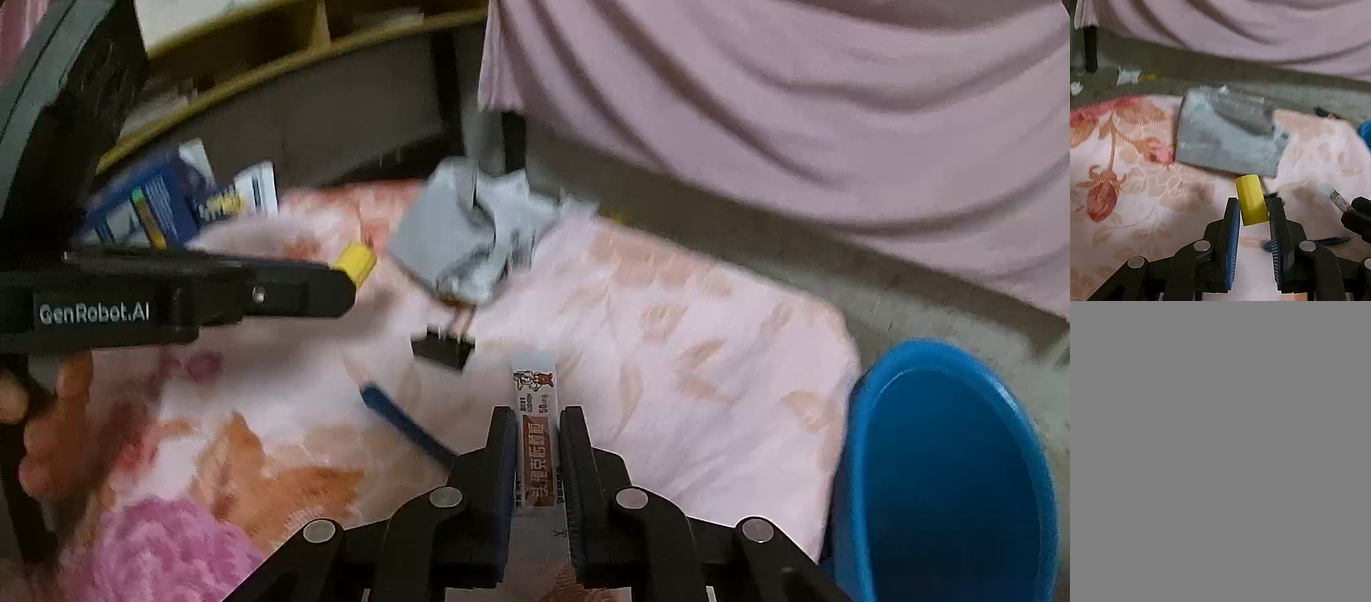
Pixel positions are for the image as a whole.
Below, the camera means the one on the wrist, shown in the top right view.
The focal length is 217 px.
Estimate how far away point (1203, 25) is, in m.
0.717
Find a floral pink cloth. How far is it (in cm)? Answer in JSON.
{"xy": [1076, 204], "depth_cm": 10.8}
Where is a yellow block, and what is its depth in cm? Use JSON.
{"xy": [1250, 199], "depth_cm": 11.9}
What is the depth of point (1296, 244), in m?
0.081
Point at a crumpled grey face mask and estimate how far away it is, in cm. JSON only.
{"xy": [1228, 138], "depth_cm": 16.6}
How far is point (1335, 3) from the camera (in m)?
0.700
